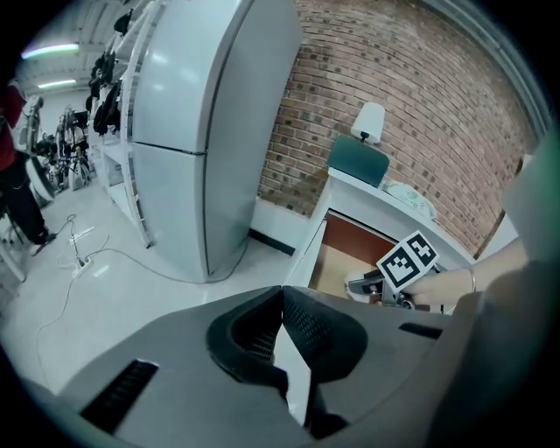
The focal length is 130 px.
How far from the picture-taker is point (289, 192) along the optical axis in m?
0.982

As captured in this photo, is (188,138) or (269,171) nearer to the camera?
(188,138)

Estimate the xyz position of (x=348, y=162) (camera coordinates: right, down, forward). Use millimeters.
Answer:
(168, -152, 293)

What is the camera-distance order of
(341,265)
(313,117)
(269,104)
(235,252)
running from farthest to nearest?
(235,252) → (313,117) → (269,104) → (341,265)

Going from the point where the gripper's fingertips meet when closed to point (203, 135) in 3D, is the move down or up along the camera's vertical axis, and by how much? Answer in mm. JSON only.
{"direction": "up", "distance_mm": 310}

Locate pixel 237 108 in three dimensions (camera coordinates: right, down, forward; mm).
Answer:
(-161, -418, 377)

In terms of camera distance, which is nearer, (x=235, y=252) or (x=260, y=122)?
(x=260, y=122)

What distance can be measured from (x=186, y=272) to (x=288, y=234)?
31.79 inches

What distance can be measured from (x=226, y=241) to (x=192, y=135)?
24.66 inches

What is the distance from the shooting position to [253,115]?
487 millimetres

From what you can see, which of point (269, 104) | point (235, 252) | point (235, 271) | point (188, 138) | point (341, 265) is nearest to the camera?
point (188, 138)

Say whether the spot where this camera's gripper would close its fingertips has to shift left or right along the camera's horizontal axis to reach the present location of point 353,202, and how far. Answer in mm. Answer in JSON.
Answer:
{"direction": "right", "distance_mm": 177}

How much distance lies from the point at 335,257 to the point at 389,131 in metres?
0.857

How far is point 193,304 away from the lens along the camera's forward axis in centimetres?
62.4

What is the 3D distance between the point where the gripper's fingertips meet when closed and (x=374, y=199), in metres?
0.307

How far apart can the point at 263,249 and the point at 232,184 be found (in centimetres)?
69.7

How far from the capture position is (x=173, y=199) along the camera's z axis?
16.46 inches

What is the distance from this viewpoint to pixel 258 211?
42.77 inches

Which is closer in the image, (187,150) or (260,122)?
(187,150)

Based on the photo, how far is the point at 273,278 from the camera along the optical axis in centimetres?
97.2

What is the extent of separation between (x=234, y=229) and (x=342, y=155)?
2.532 feet

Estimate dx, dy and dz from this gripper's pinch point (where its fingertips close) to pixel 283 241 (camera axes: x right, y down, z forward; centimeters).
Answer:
(1.1, 10.9, 103.9)

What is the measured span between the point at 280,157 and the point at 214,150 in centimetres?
57.6

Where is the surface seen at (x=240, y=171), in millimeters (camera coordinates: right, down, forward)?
(-210, -257, 626)

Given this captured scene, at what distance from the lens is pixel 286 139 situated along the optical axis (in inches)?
31.76

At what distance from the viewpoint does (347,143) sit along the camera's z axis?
0.273 m

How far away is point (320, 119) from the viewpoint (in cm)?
68.8
